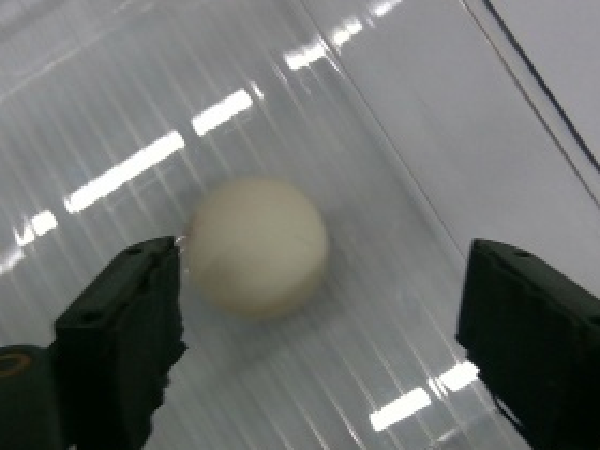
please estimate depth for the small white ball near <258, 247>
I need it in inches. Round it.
5 in
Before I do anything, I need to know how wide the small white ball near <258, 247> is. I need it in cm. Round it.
4 cm
